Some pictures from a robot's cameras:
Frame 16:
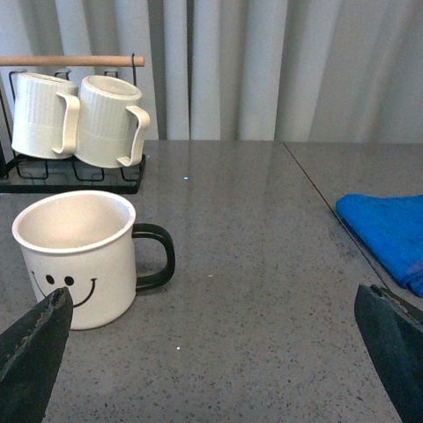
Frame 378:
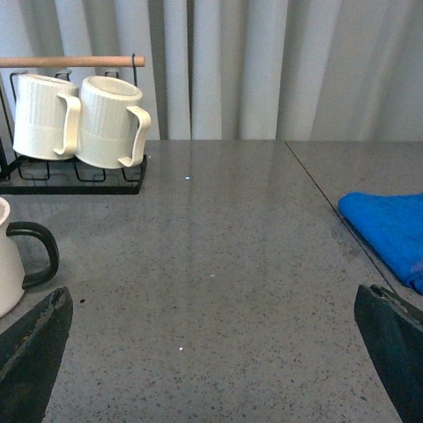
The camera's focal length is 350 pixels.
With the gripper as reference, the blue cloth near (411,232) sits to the right.
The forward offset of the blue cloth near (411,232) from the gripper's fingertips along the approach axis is 9.5 inches.
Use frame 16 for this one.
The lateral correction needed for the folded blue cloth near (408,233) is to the right.
